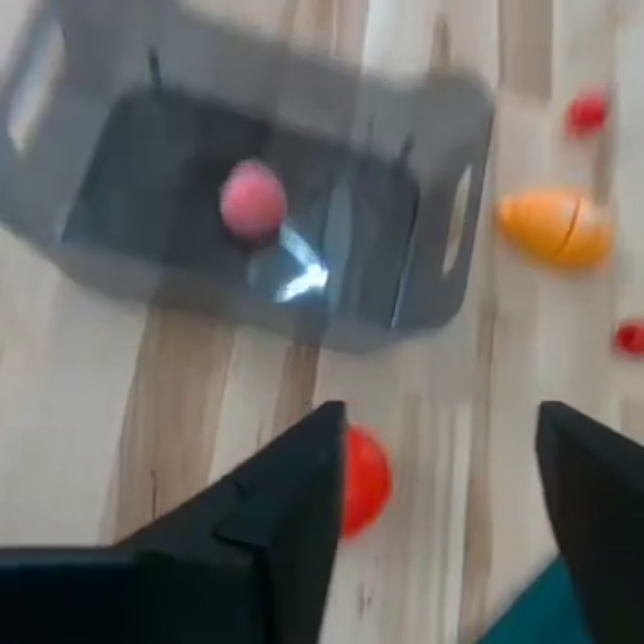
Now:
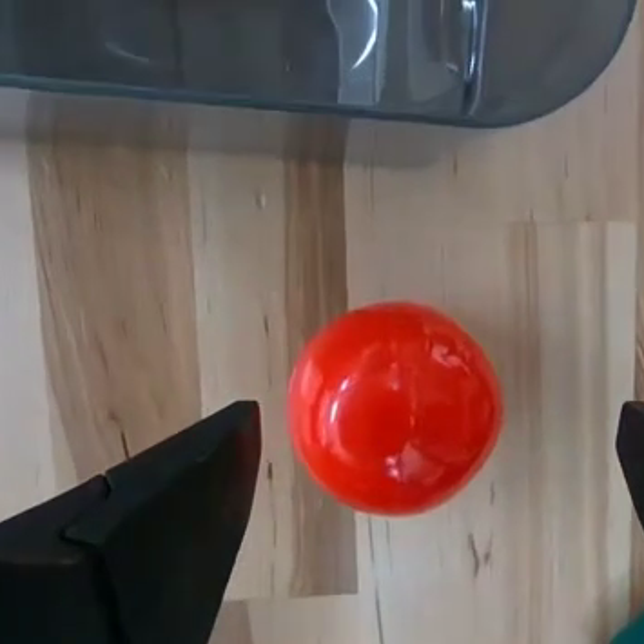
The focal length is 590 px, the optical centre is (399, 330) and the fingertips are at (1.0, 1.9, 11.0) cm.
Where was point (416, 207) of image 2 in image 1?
[356, 376]
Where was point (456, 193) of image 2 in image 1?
[379, 374]
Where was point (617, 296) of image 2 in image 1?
[460, 447]
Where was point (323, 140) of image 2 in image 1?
[313, 329]
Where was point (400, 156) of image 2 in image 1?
[353, 346]
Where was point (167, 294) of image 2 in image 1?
[206, 404]
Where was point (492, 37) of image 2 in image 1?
[408, 288]
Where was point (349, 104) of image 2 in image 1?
[330, 311]
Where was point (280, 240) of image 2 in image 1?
[277, 388]
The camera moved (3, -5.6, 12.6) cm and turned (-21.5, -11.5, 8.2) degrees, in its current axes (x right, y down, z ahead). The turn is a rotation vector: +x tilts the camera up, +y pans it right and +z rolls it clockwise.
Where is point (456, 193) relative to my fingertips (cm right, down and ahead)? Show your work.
In image 1: (379, 374)
Lens distortion: small
Without the rotation = (379, 374) rotated by (21.5, 11.5, -8.2) degrees = (491, 140)
Shift in y = 140 - 193 = -53 px
Pixels from centre = 140 - 330 = -190 px
Depth = (focal length · move down - pixels from centre · move ahead) / shift = (590 · (-5.6) - (-190) · 12.6) / (-53) = (-3304 - (-2394)) / (-53) = -910 / (-53) = 17.2 cm
Right of the camera = (x - centre x) · depth / focal length = (456 - 399) · 17.2 / 590 = 1.7 cm
Down from the camera = (y - centre y) · depth / focal length = (193 - 330) · 17.2 / 590 = -4.0 cm
From the fingertips = (right, down, depth) - fingertips = (1.7, -4.0, 17.2) - (1.0, 1.9, 11.0) = (0.7, -5.9, 6.2) cm
If I closed now, would that point be between the fingertips? no
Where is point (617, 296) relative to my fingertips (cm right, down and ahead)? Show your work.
In image 1: (460, 447)
Lens distortion: small
Without the rotation = (460, 447) rotated by (21.5, 11.5, -8.2) degrees = (586, 204)
Shift in y = 204 - 296 = -92 px
Pixels from centre = 204 - 330 = -126 px
Depth = (focal length · move down - pixels from centre · move ahead) / shift = (590 · (-5.6) - (-126) · 12.6) / (-92) = (-3304 - (-1587.6)) / (-92) = -1716.4 / (-92) = 18.7 cm
Right of the camera = (x - centre x) · depth / focal length = (617 - 399) · 18.7 / 590 = 6.9 cm
Down from the camera = (y - centre y) · depth / focal length = (296 - 330) · 18.7 / 590 = -1.1 cm
From the fingertips = (right, down, depth) - fingertips = (6.9, -1.1, 18.7) - (1.0, 1.9, 11.0) = (5.9, -3.0, 7.7) cm
If I closed now, would that point be between the fingertips? no
